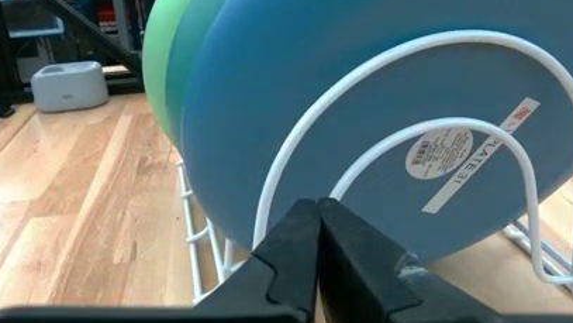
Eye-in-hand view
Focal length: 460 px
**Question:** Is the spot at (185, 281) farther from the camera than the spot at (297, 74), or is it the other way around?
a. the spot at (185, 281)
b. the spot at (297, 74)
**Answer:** a

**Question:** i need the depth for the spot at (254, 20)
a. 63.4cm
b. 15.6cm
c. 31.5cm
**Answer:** b

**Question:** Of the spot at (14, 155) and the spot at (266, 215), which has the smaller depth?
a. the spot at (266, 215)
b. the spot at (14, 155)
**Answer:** a

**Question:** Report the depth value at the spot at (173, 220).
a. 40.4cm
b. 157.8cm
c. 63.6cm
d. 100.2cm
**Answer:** a

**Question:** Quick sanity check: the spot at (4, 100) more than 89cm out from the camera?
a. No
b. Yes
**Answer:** a

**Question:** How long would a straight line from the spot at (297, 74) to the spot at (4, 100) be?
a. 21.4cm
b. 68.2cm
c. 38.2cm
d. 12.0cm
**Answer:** b

